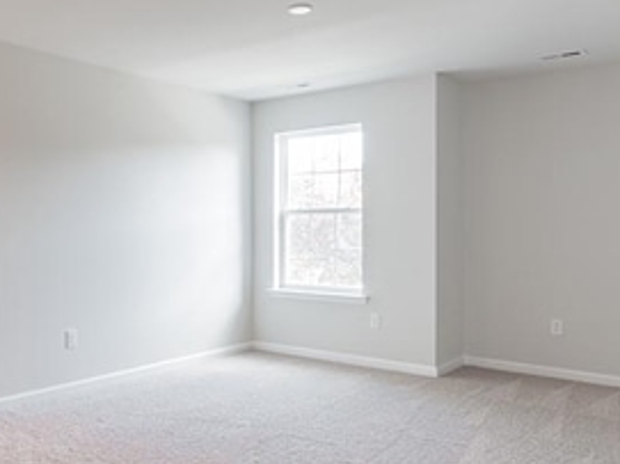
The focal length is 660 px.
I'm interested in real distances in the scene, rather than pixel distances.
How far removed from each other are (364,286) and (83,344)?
247 centimetres

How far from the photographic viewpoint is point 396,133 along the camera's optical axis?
572cm

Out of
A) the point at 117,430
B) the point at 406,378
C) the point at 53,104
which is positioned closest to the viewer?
the point at 117,430

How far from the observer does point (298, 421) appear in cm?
410

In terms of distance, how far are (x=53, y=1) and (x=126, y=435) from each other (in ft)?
8.03

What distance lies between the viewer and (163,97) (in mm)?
5357

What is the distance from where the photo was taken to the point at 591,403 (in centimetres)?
491

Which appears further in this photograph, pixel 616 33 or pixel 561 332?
pixel 561 332

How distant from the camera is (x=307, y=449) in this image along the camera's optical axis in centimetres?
360

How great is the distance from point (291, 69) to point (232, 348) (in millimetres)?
2629

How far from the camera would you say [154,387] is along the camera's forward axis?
15.4ft

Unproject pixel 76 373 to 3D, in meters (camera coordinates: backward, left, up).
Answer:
(-4.51, 1.68, -1.04)

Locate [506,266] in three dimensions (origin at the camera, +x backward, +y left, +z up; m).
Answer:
(-5.92, -1.53, -0.28)

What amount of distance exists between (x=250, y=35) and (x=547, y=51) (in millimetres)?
2148

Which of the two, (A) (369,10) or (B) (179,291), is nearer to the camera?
(A) (369,10)

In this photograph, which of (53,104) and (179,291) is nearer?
(53,104)

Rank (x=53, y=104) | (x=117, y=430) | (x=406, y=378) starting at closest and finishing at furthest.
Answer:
(x=117, y=430) → (x=53, y=104) → (x=406, y=378)

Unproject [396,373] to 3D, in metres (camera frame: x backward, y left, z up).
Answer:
(-5.59, -0.64, -1.14)

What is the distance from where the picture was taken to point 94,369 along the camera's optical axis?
4671 millimetres

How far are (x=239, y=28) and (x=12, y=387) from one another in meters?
2.73

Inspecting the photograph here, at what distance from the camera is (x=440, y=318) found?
565cm

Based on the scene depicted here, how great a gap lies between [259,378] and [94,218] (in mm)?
1796

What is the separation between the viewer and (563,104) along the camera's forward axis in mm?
5674
